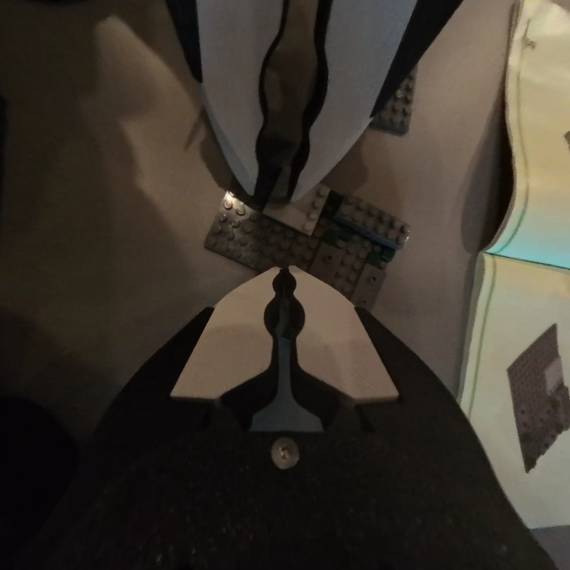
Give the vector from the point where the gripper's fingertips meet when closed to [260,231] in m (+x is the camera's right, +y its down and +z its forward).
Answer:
(-0.015, -0.024, 0.002)

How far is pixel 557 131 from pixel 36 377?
0.372 m

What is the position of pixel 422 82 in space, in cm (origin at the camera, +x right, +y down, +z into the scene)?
(9.4, -13.9, 16.4)

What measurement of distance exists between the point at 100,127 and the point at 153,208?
51 millimetres

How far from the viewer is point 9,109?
12.6 centimetres

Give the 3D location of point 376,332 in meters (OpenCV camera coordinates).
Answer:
(0.032, 0.017, 0.084)

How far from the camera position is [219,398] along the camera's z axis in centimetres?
6.3

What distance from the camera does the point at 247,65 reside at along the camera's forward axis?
8.4 centimetres

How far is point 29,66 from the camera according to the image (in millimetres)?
127

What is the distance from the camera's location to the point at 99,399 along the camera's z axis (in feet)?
0.446

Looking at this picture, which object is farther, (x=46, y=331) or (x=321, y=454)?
(x=46, y=331)

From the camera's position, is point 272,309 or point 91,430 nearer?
point 272,309

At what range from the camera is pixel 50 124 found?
5.09 inches

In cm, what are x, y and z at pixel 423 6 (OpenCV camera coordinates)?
(4.3, -8.6, 7.4)

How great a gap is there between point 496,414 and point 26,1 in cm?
38.3

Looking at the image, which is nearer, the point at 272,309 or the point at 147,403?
the point at 147,403

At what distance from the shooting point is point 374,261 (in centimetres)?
15.7

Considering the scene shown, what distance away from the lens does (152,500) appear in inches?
1.70

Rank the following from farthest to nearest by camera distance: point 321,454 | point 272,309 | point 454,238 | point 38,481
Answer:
point 454,238 > point 38,481 > point 272,309 > point 321,454

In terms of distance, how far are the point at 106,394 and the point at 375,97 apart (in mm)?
198

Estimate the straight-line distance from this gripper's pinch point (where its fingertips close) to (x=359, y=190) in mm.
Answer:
74

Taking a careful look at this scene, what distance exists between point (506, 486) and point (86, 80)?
1.256 feet

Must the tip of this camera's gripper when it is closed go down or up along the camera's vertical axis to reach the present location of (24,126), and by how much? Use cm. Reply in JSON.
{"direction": "up", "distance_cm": 7.6}

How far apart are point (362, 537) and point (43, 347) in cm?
17.2

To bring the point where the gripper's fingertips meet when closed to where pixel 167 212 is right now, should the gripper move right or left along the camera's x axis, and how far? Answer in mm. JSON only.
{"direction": "left", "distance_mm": 69}

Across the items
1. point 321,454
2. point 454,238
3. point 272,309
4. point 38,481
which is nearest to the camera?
point 321,454

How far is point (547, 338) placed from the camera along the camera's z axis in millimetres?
180
